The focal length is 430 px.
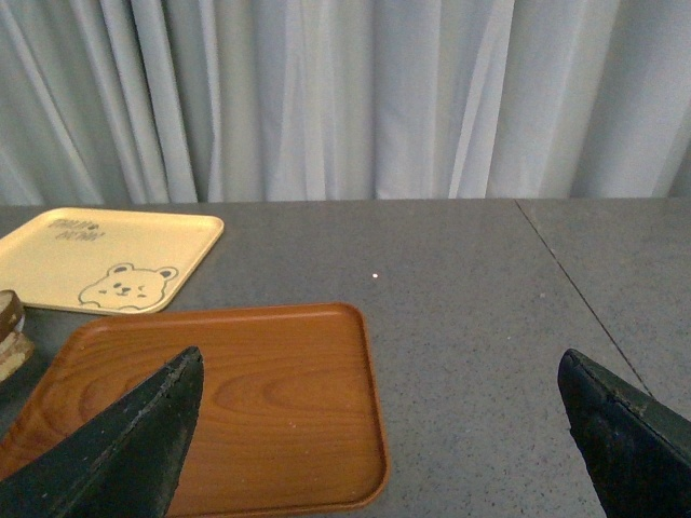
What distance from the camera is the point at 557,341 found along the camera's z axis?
0.439 meters

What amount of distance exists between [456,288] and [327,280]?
15.6cm

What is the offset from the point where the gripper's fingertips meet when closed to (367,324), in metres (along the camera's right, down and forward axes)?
(0.016, 0.042, 0.362)

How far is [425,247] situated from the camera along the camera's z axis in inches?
23.51

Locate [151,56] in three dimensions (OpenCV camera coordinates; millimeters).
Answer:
(-269, -288, 591)

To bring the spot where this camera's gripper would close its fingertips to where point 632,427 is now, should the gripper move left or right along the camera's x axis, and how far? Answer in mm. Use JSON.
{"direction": "right", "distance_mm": 44}

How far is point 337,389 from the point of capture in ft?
1.272

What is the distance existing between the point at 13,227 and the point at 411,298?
0.621 meters

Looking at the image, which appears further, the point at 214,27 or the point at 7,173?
the point at 7,173

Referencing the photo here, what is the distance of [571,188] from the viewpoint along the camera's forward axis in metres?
0.732

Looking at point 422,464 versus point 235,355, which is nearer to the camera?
point 422,464

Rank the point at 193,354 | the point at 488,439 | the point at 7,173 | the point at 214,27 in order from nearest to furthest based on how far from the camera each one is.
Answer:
the point at 193,354 → the point at 488,439 → the point at 214,27 → the point at 7,173

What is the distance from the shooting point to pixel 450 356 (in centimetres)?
42.2

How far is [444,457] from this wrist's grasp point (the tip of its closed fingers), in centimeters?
27.4

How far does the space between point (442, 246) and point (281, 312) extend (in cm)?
25.4

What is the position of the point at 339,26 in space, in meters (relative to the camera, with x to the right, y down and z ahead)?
(-0.009, -0.324, 0.582)

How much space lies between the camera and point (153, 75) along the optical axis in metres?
0.605

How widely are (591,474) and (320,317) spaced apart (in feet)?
1.275

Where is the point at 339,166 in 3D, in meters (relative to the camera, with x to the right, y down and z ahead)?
(-0.010, -0.157, 0.695)

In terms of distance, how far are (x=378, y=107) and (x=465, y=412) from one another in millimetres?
449

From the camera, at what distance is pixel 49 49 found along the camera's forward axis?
60.1 centimetres

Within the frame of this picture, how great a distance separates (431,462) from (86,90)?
2.229 ft

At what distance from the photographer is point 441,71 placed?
58.2cm

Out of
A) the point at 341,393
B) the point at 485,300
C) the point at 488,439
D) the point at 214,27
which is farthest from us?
the point at 214,27

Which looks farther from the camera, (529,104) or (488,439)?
(529,104)

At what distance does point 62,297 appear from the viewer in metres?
0.510

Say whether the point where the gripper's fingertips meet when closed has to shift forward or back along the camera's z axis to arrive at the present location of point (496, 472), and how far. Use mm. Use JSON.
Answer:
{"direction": "forward", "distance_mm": 222}
